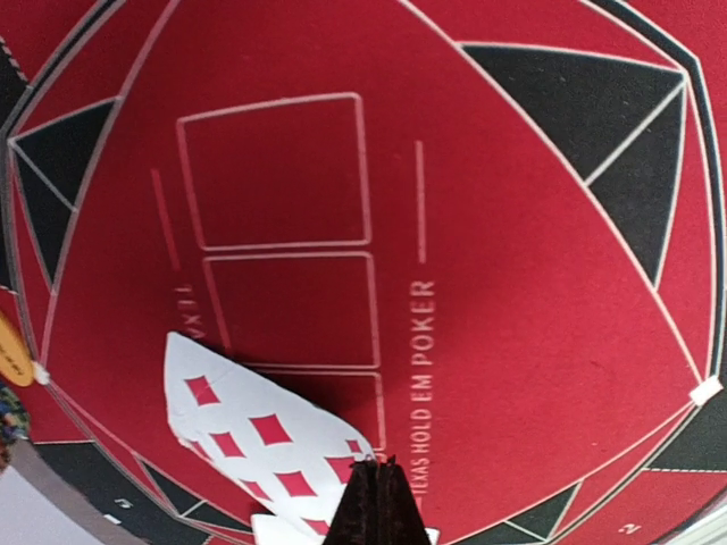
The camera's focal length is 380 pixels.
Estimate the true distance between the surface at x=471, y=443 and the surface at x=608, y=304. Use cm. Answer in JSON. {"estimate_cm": 6.3}
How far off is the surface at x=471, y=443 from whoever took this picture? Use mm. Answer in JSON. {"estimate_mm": 118}
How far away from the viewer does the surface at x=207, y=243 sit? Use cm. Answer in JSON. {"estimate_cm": 9.4}
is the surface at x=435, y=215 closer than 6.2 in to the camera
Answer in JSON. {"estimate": true}
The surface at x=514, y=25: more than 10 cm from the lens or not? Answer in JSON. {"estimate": false}
